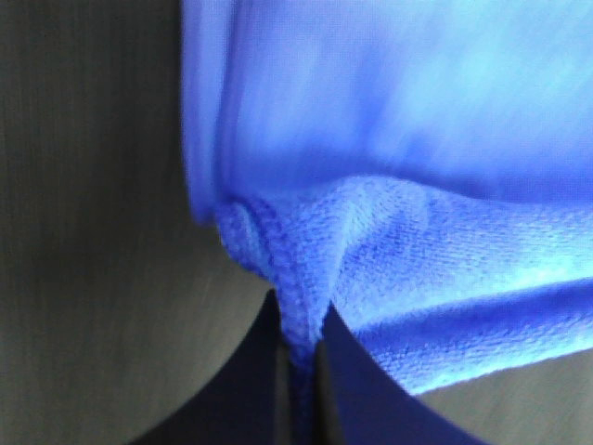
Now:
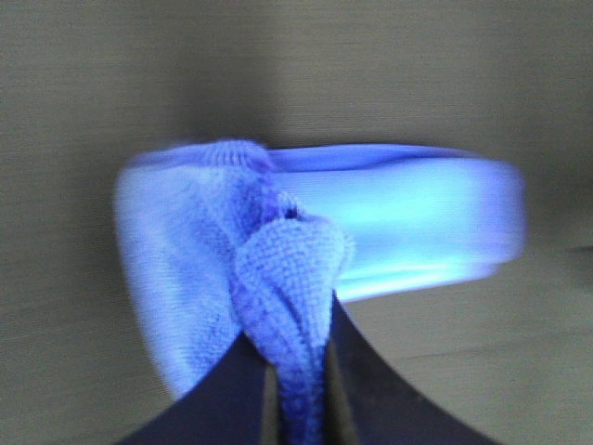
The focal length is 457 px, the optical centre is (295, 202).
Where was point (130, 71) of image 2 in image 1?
out of view
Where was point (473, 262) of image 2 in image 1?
out of view
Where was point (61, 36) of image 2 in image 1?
out of view
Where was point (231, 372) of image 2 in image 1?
on the gripper
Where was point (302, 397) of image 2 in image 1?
moved
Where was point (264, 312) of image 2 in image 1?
moved
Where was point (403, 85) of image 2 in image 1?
out of view
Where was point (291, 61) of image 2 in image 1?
out of view
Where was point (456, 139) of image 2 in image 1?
out of view
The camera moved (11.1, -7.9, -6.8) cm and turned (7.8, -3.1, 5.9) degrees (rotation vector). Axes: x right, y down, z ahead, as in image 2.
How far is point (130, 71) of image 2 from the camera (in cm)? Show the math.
Same point in image 1: out of view, so can't triangulate
Estimated depth ≈ 25.2 cm
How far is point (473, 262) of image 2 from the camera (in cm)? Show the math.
Same point in image 1: out of view, so can't triangulate
Estimated depth ≈ 32.4 cm
